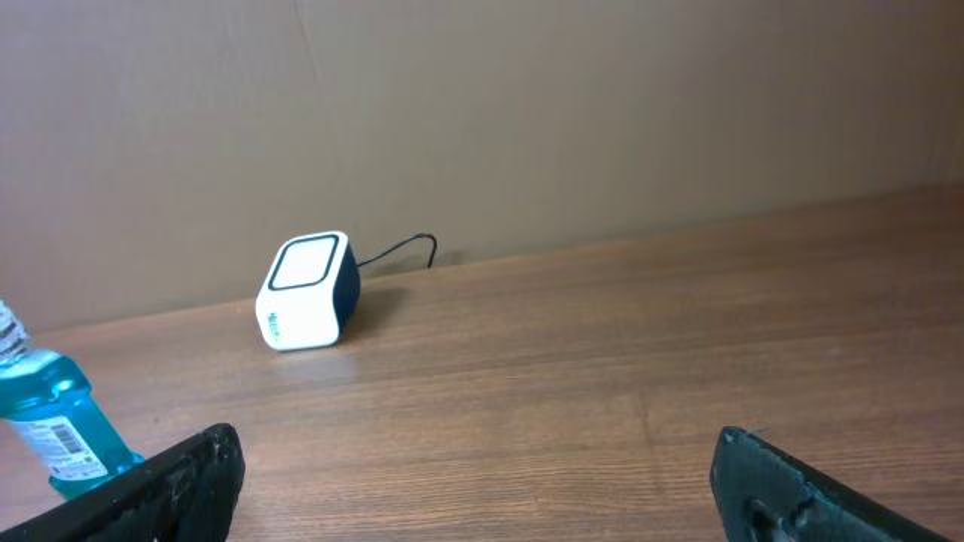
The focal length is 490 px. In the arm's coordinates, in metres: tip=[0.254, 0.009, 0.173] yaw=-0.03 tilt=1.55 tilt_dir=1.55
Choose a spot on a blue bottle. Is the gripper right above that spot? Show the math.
Blue bottle: at (51, 413)
Going straight down, the gripper lands: below the image
Error right in the image ~ -0.300 m
Error up in the image ~ 0.168 m
Image right, in the arm's axes = (cos(yaw), sin(yaw)) = (cos(-0.03), sin(-0.03)) = (1.000, -0.030)
Image up, in the arm's axes = (-sin(yaw), cos(yaw)) = (0.030, 1.000)
Move = error right * image right + error up * image up = -0.300 * (1.000, -0.030) + 0.168 * (0.030, 1.000) = (-0.295, 0.177) m
Target = tip + move = (0.254, 0.009) + (-0.295, 0.177) = (-0.041, 0.186) m
Distance to move = sqrt((-0.295)**2 + 0.177**2) = 0.344 m
Lined up (within 0.02 m)? 0.344 >= 0.02, so no
